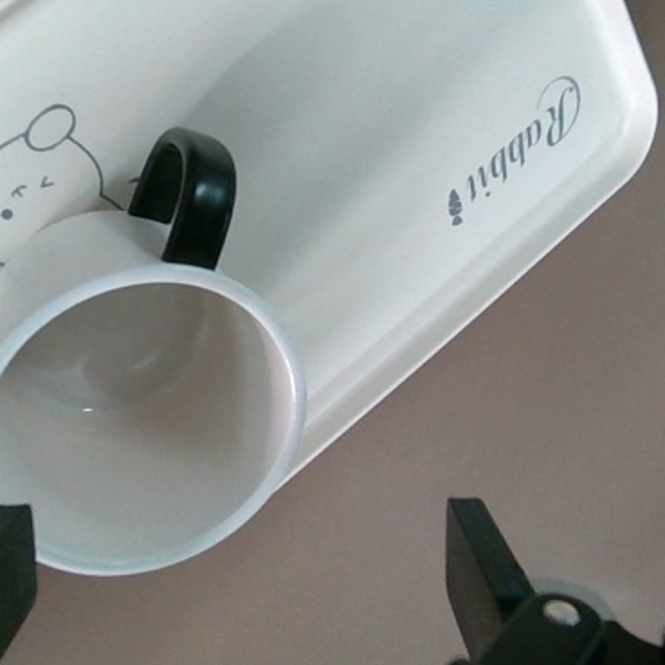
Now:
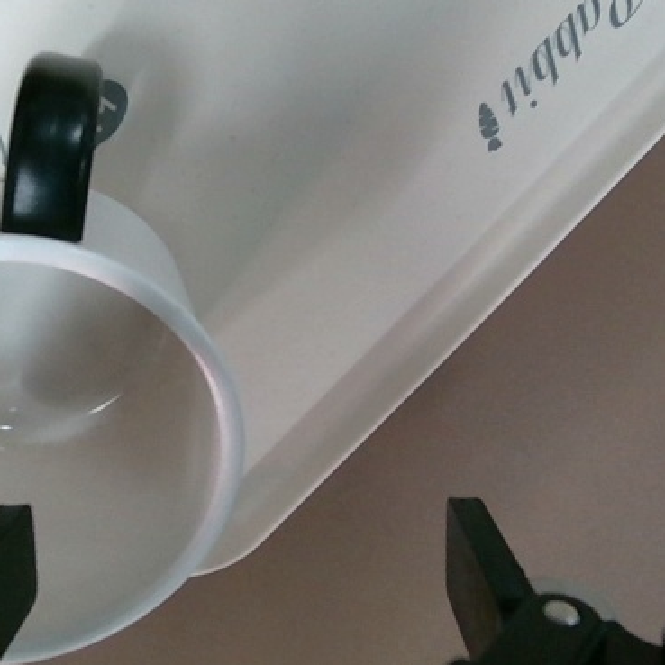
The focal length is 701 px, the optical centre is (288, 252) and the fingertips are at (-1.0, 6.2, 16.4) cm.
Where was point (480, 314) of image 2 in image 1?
[434, 346]
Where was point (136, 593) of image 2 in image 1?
[205, 530]
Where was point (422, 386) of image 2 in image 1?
[381, 399]
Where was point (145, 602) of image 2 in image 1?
[212, 535]
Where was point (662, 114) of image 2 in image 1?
[575, 212]
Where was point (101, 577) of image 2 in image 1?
[175, 516]
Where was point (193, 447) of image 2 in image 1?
[247, 423]
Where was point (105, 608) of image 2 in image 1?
[183, 539]
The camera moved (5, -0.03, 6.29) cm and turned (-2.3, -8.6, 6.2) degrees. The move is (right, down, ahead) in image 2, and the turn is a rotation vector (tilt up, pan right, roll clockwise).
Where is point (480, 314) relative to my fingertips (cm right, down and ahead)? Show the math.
In image 1: (434, 346)
Lens distortion: small
With the camera's turn undone = (434, 346) rotated by (2.3, 8.6, -6.2) degrees = (555, 298)
Disparity in x = 555 - 480 = 75 px
Pixels from centre = 555 - 288 = 267 px
Depth = (focal length * move right - pixels from centre * move ahead) / disparity = (701 * 5 - 267 * 6.29) / 75 = (3505 - 1679.43) / 75 = 1825.57 / 75 = 24.3 cm
Right of the camera = (x - centre x) * depth / focal length = (480 - 288) * 24.3 / 701 = 6.7 cm
Down from the camera = (y - centre y) * depth / focal length = (314 - 252) * 24.3 / 701 = 2.1 cm
From the fingertips = (right, down, depth) - fingertips = (6.7, 2.1, 24.3) - (-1.0, 6.2, 16.4) = (7.7, -4.1, 7.9) cm
Between the fingers? no
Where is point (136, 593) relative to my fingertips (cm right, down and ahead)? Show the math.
In image 1: (205, 530)
Lens distortion: small
With the camera's turn undone = (205, 530) rotated by (2.3, 8.6, -6.2) degrees = (339, 499)
Disparity in x = 339 - 136 = 203 px
Pixels from centre = 339 - 288 = 51 px
Depth = (focal length * move right - pixels from centre * move ahead) / disparity = (701 * 5 - 51 * 6.29) / 203 = (3505 - 320.79) / 203 = 3184.21 / 203 = 15.7 cm
Right of the camera = (x - centre x) * depth / focal length = (136 - 288) * 15.7 / 701 = -3.4 cm
Down from the camera = (y - centre y) * depth / focal length = (593 - 252) * 15.7 / 701 = 7.6 cm
From the fingertips = (right, down, depth) - fingertips = (-3.4, 7.6, 15.7) - (-1.0, 6.2, 16.4) = (-2.4, 1.4, -0.7) cm
Between the fingers? maybe
